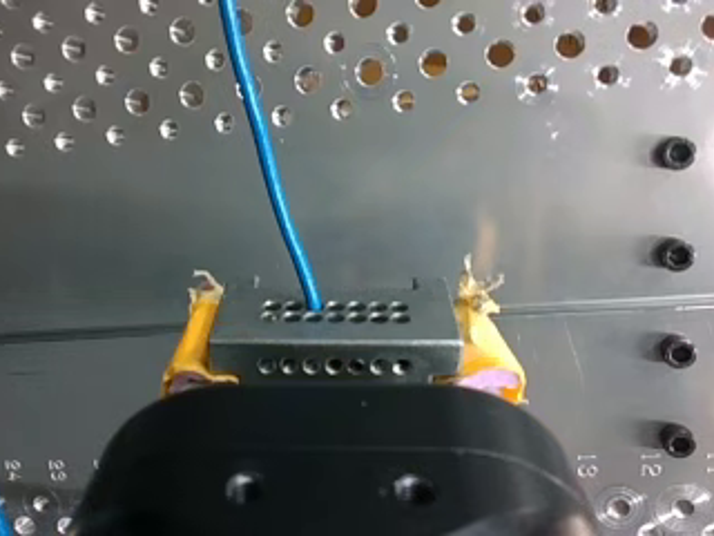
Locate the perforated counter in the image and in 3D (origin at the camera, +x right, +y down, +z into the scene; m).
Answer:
(552,168), at (0.061, -0.031, 0.212)

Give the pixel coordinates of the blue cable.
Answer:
(266,168)

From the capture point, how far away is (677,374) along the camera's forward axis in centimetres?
21.9

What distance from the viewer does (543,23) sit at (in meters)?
0.20

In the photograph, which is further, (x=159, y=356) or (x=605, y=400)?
(x=159, y=356)

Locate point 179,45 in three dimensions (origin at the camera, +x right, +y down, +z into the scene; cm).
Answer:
(-5.9, -7.4, 22.2)

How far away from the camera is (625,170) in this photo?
0.21 m

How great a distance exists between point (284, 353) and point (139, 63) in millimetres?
155

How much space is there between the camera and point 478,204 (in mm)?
217

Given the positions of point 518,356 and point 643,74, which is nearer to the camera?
point 643,74

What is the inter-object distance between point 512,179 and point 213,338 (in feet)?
0.44

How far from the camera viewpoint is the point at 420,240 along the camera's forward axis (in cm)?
22.3

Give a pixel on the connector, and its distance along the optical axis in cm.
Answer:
(331, 347), 10.8 cm

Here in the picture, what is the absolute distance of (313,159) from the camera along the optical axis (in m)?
0.22

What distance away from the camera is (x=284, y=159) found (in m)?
0.22

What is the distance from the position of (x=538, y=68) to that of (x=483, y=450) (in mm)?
159

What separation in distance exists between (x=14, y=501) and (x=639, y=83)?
27.8 centimetres

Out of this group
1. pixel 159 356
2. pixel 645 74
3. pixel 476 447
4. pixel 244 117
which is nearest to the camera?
pixel 476 447

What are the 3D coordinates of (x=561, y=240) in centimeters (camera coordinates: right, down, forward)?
(6.5, -0.9, 21.6)

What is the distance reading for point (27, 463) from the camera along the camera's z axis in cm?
26.5
